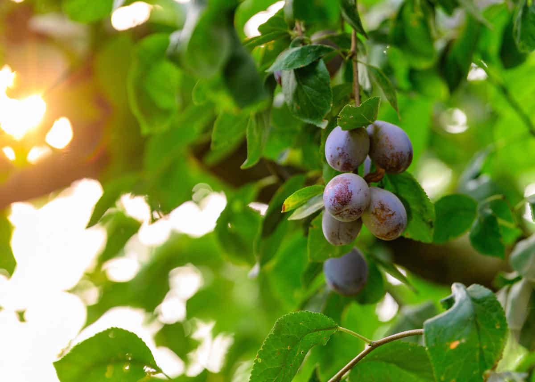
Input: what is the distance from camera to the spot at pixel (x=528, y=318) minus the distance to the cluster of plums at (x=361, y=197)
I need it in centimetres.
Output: 16.7
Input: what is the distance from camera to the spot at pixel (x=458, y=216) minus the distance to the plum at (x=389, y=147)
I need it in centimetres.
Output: 19.3
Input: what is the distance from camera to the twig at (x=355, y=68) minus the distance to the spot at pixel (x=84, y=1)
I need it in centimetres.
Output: -21.0
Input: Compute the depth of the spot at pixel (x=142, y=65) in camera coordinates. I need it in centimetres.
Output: 83.2
